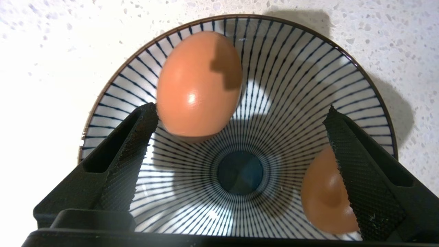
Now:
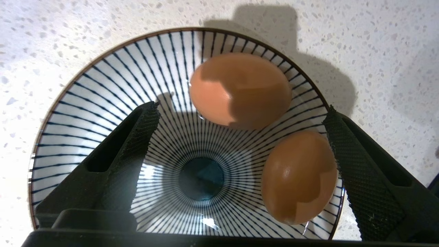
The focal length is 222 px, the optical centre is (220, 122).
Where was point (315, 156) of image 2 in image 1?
hidden
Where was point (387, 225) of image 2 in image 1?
on the gripper
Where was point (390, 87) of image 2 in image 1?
out of view
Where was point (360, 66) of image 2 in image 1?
[424, 80]
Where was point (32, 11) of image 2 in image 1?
out of view
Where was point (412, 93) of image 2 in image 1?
out of view
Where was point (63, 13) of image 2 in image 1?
out of view
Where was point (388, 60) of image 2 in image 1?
out of view
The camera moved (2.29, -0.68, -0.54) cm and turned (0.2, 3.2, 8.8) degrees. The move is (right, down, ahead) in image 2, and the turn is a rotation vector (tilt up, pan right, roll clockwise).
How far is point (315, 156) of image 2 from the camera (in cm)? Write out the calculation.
Match in image 1: hidden, so can't triangulate
Depth by eye ≈ 12.7 cm
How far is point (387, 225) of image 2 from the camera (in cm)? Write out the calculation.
Match in image 1: it moves with the camera, so can't triangulate
Depth by eye ≈ 7.2 cm
